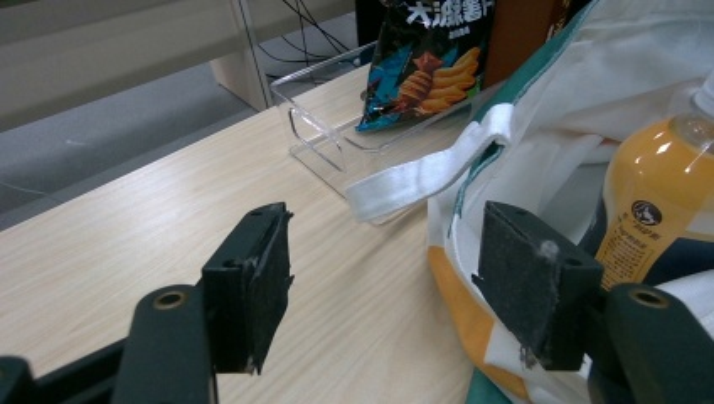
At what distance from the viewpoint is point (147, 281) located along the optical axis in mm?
286

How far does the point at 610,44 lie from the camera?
25.6 centimetres

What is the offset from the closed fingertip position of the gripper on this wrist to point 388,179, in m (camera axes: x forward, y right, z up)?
(0.085, 0.007, 0.020)

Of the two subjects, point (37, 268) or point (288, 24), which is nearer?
point (37, 268)

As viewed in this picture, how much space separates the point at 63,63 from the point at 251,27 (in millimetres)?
670

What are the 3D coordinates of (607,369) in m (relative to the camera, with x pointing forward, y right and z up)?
(0.063, 0.044, -0.029)

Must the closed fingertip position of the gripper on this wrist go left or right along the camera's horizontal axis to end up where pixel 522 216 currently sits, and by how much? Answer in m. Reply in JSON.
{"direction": "right", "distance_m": 0.032}

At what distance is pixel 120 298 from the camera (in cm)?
27.6

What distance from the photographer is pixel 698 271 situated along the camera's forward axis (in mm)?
146

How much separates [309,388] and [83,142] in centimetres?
198.0

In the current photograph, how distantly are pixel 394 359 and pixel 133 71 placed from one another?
1.478 meters

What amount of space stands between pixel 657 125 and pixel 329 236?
8.80 inches

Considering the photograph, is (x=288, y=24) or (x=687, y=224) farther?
(x=288, y=24)

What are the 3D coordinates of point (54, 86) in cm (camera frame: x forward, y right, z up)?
(118.2, -98.5, 37.7)

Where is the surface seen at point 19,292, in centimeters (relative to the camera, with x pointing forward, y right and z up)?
(28.8, -26.8, -7.1)

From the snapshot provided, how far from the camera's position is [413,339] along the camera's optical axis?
0.237m

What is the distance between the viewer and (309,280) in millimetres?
277

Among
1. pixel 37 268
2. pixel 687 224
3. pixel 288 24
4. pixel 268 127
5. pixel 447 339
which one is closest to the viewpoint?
pixel 687 224

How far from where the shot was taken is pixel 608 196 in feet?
0.550

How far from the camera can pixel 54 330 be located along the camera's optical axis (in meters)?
0.260

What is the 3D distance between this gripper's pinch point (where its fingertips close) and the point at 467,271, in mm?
33

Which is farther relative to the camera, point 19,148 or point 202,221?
point 19,148

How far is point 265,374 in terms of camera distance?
22.8 centimetres

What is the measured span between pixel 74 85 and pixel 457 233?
1.513 m

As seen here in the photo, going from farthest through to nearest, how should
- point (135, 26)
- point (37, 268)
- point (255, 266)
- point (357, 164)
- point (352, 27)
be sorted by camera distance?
point (352, 27) → point (135, 26) → point (37, 268) → point (357, 164) → point (255, 266)

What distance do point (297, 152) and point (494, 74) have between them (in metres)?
0.218

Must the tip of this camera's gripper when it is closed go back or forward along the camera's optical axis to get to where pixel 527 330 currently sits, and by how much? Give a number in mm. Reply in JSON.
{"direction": "back", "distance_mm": 34}
